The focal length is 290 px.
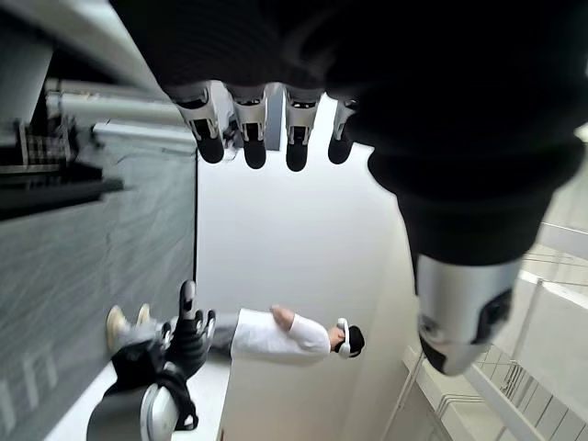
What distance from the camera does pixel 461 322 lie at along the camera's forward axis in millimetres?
74

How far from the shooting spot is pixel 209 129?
15.5 cm

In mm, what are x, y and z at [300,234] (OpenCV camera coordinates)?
(13, -14, 2840)

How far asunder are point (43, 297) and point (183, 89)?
125.1 cm

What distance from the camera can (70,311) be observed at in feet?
3.664

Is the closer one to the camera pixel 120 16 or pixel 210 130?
pixel 120 16

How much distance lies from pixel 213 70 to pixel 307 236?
275.1cm

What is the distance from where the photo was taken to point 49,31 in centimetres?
30.1

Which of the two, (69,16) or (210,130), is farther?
(69,16)

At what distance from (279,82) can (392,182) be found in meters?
0.040

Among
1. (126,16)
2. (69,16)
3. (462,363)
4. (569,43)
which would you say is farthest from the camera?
(69,16)

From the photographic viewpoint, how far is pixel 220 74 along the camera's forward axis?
0.076 metres

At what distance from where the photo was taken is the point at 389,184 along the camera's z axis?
0.068 m

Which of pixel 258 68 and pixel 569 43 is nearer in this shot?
pixel 569 43

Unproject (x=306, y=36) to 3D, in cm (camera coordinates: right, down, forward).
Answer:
(0.1, -4.0, 5.8)

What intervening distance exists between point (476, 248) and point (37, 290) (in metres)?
1.295

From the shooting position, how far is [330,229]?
2741 mm

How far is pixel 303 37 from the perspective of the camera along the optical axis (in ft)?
0.191

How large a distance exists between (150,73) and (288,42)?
604 millimetres

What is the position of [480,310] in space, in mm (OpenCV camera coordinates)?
(44, 18, 70)

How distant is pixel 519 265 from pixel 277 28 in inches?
2.85

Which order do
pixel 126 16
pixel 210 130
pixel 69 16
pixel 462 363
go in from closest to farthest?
pixel 126 16 → pixel 462 363 → pixel 210 130 → pixel 69 16

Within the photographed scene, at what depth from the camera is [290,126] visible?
202 millimetres
